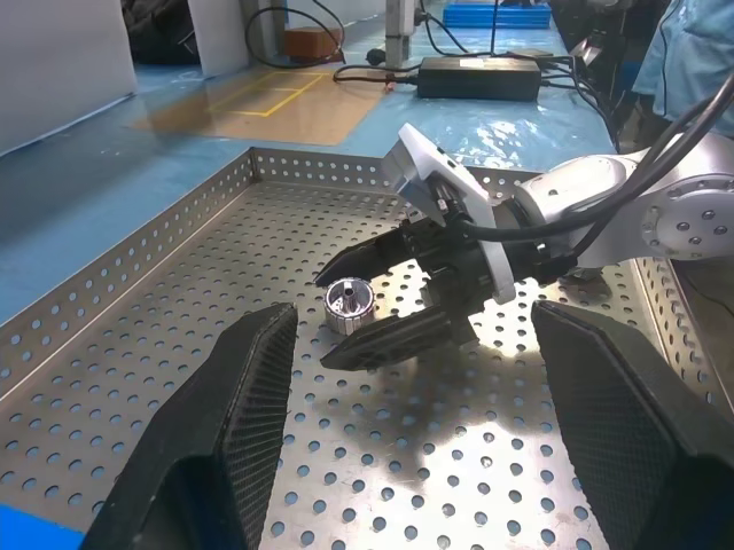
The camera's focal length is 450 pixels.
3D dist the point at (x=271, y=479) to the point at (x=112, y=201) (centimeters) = 47.2
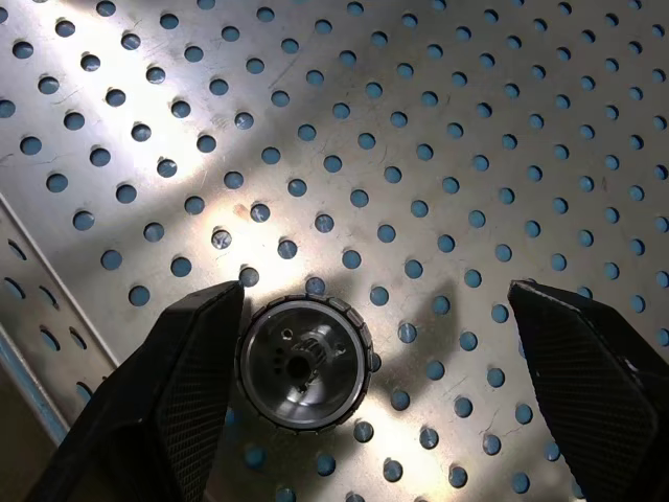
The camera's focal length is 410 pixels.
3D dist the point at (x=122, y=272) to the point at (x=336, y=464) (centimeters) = 8.7
